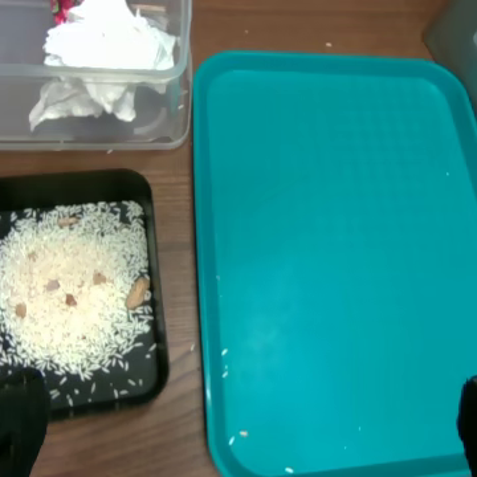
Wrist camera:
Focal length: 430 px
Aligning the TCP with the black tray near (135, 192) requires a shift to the left.
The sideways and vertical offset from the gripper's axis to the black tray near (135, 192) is 10cm left and 6cm down.
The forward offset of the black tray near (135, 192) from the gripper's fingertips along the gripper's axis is 28cm.
